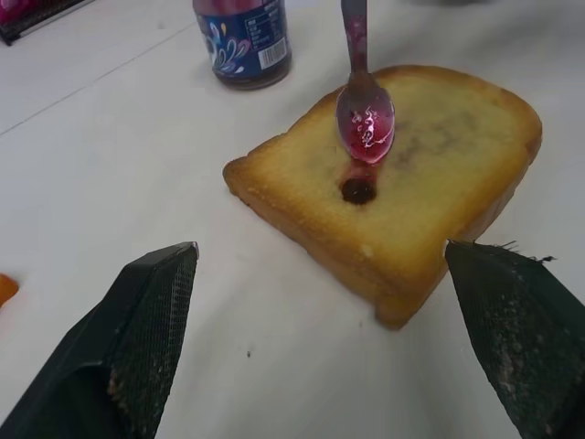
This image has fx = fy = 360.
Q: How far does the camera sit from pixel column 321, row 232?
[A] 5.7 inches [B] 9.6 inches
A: A
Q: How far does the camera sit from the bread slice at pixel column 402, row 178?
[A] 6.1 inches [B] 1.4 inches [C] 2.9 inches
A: A
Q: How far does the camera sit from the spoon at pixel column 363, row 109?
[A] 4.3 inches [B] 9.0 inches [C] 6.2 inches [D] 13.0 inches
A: C
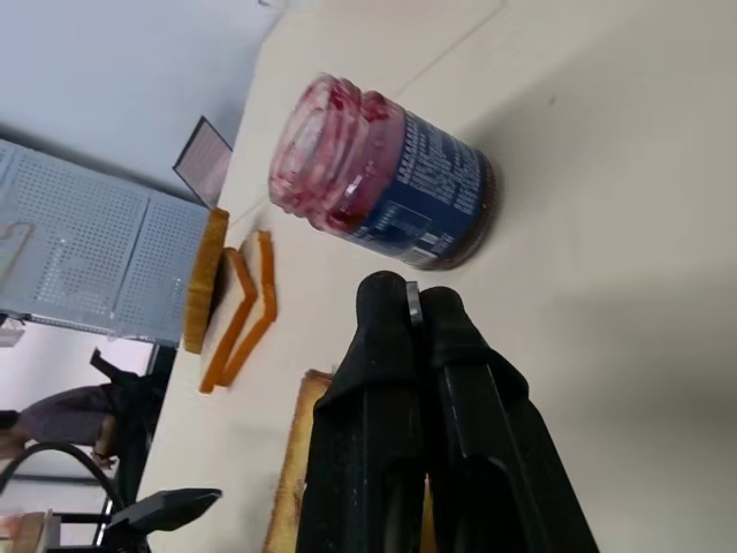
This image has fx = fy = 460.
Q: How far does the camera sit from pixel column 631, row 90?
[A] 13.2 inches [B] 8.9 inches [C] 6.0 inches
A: C
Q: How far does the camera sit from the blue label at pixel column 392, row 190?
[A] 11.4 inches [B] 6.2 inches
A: B
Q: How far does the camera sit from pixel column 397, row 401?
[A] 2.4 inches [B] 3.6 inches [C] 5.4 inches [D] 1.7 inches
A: A
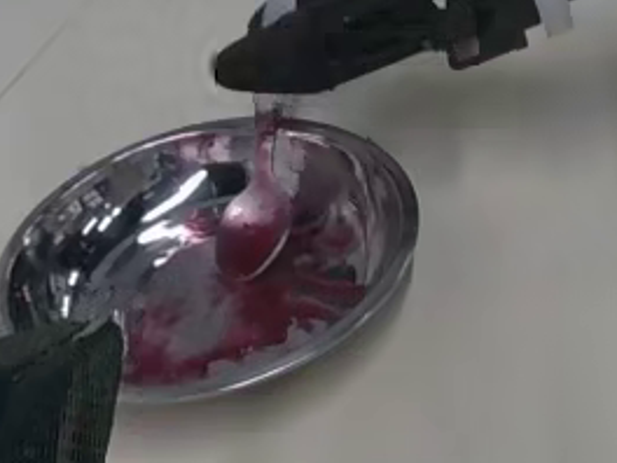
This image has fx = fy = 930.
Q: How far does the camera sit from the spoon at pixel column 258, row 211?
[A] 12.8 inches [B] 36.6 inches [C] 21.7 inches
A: A
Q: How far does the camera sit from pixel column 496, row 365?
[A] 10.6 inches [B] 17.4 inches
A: A
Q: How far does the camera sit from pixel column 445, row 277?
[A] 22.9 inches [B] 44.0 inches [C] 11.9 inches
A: C
